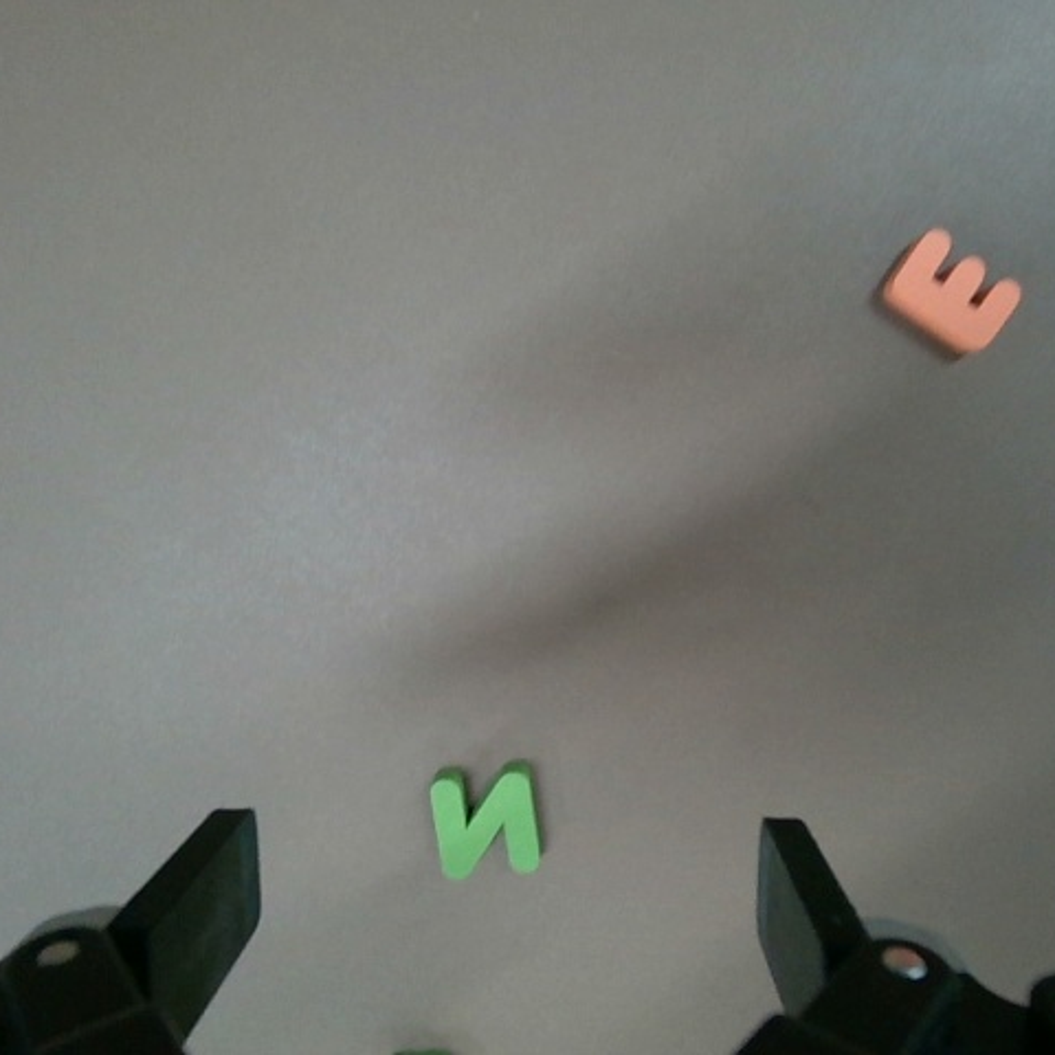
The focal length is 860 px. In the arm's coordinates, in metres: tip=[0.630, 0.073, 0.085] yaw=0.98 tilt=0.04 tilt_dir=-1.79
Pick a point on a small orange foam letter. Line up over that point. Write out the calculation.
Small orange foam letter: at (948, 306)
Where the gripper would land: (540, 714)
Offset right in the image ≈ 0.112 m
Offset up in the image ≈ 0.115 m
Image right, in the arm's axes = (cos(yaw), sin(yaw)) = (cos(0.98), sin(0.98)) = (0.557, 0.830)
Image up, in the arm's axes = (-sin(yaw), cos(yaw)) = (-0.830, 0.557)
Move = offset right * image right + offset up * image up = 0.112 * (0.557, 0.830) + 0.115 * (-0.830, 0.557) = (-0.033, 0.157) m
Goal = tip + move = (0.630, 0.073) + (-0.033, 0.157) = (0.597, 0.230) m
Distance to move = sqrt((-0.033)^2 + 0.157^2) = 0.160 m
Lined up already (within 0.02 m)? 0.160 >= 0.02, so no
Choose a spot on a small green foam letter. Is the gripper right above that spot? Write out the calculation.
Small green foam letter: at (508, 807)
Where the gripper would land: (540, 714)
Offset right in the image ≈ -0.010 m
Offset up in the image ≈ -0.027 m
Image right, in the arm's axes = (cos(yaw), sin(yaw)) = (cos(0.98), sin(0.98)) = (0.557, 0.830)
Image up, in the arm's axes = (-sin(yaw), cos(yaw)) = (-0.830, 0.557)
Move = offset right * image right + offset up * image up = -0.010 * (0.557, 0.830) + (-0.027) * (-0.830, 0.557) = (0.017, -0.023) m
Goal = tip + move = (0.630, 0.073) + (0.017, -0.023) = (0.647, 0.050) m
Distance to move = sqrt(0.017^2 + (-0.023)^2) = 0.029 m
Lined up (within 0.02 m)? 0.029 >= 0.02, so no
